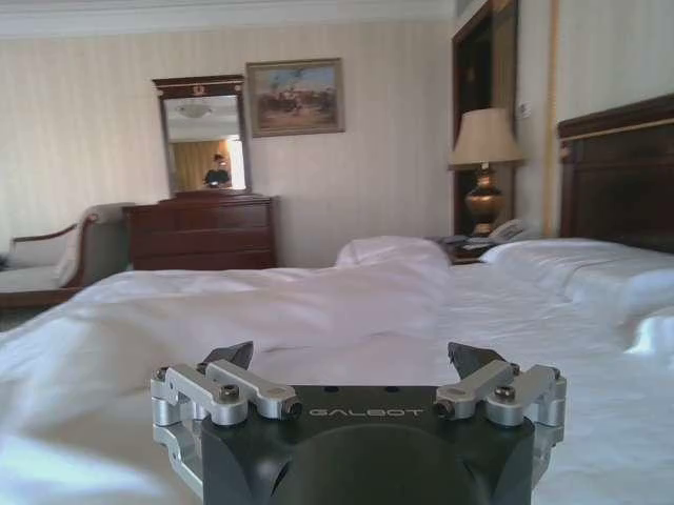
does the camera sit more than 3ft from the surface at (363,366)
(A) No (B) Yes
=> A
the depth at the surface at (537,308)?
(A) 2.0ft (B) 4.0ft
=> B
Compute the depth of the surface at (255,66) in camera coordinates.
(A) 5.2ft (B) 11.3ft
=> B
